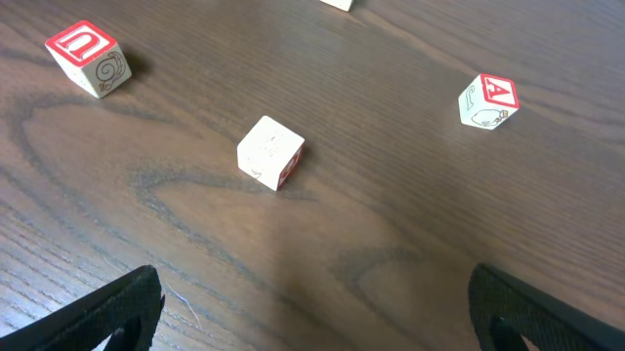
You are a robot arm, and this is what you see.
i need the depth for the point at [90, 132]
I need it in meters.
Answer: 0.203 m
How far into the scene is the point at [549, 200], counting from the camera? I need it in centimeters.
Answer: 24.3 cm
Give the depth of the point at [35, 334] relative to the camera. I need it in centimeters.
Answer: 6.2 cm
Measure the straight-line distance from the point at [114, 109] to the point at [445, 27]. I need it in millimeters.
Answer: 303 mm
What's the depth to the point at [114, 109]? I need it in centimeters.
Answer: 21.3 cm
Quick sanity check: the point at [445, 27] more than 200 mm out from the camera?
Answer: Yes
